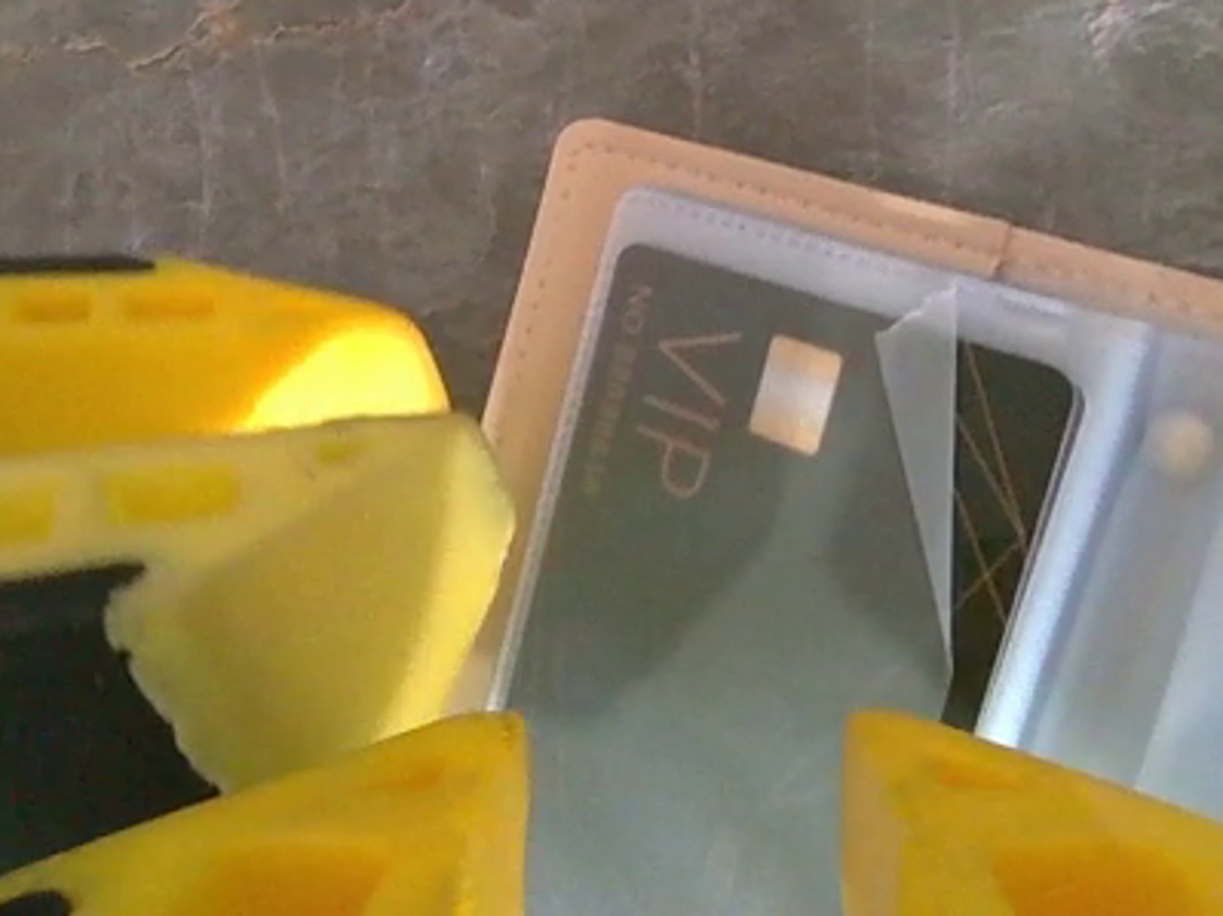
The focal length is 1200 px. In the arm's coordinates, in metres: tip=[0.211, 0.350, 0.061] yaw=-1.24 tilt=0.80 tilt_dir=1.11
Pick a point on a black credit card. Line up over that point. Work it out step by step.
Black credit card: pixel (737, 595)
Going straight down, the gripper lands at: (902, 679)
Offset right in the picture: about -0.021 m
Offset up in the picture: about 0.007 m
Picture right, in the arm's axes = (cos(yaw), sin(yaw)) = (cos(-1.24), sin(-1.24)) = (0.325, -0.946)
Picture up, in the arm's axes = (-sin(yaw), cos(yaw)) = (0.946, 0.325)
Move = offset right * picture right + offset up * picture up = -0.021 * (0.325, -0.946) + 0.007 * (0.946, 0.325) = (0.000, 0.022) m
Goal = tip + move = (0.211, 0.350) + (0.000, 0.022) = (0.211, 0.372) m
Distance to move = sqrt(0.000^2 + 0.022^2) = 0.022 m
Lined up before the move (within 0.02 m)? 0.022 >= 0.02, so no
